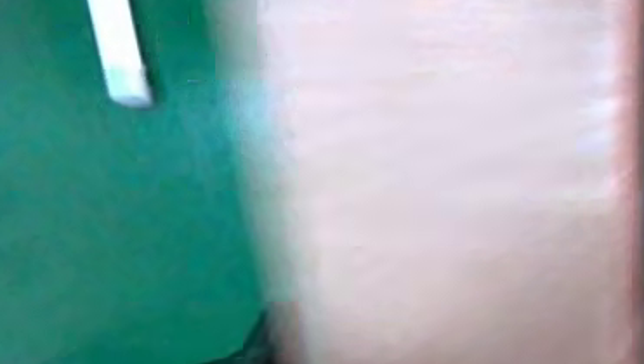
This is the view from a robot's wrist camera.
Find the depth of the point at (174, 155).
38.1 in from the camera.
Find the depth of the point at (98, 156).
40.4 in from the camera.
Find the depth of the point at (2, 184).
44.2 in from the camera.
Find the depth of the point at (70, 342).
47.2 in from the camera.
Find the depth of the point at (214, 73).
35.5 in from the camera.
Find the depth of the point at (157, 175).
39.1 in from the camera.
